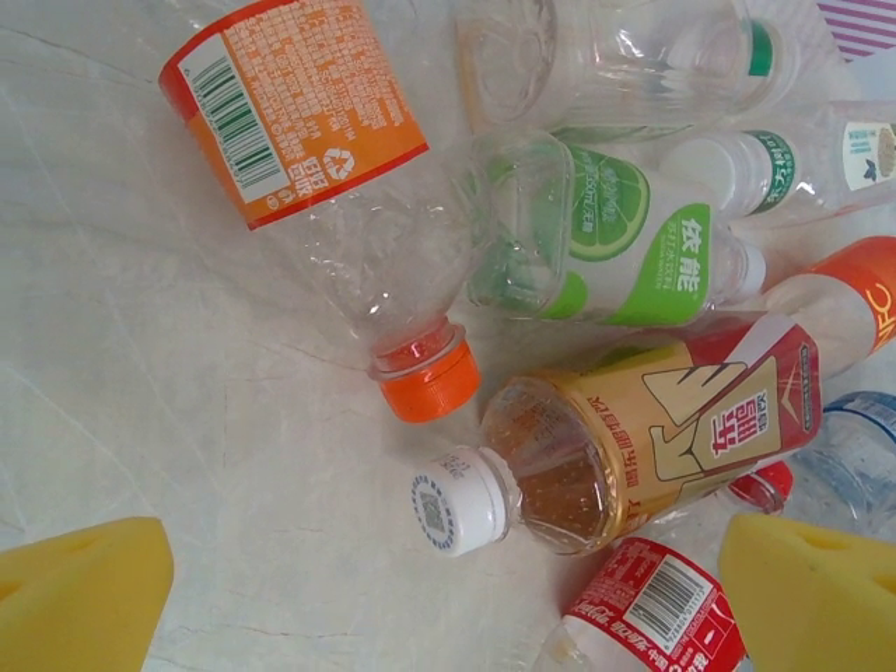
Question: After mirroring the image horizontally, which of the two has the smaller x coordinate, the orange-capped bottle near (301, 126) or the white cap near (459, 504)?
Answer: the white cap

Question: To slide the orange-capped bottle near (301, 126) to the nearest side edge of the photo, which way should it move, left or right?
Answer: left

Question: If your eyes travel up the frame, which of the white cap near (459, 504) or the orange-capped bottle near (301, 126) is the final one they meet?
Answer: the orange-capped bottle

